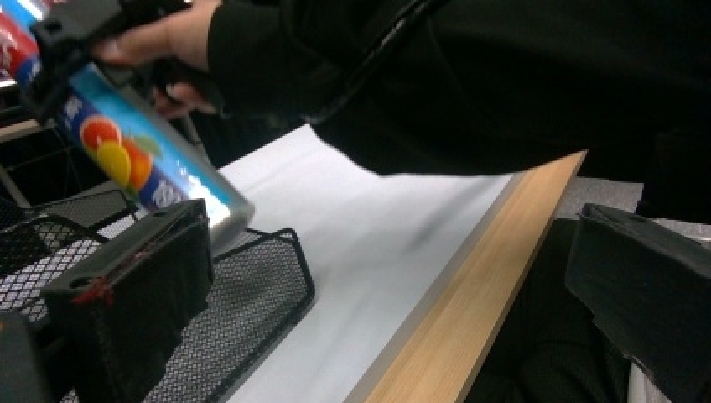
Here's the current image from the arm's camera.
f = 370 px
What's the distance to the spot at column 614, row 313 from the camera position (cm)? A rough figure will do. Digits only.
8
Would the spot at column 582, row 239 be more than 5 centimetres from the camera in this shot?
Yes
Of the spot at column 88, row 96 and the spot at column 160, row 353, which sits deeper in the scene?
spot at column 88, row 96
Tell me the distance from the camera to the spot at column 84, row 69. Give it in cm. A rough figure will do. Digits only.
26
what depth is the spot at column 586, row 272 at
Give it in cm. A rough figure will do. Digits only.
8
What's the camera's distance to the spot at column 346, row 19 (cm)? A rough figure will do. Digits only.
18
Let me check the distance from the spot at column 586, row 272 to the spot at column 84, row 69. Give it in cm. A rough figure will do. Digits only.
32
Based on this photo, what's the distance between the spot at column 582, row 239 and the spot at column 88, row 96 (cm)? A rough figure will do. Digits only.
31
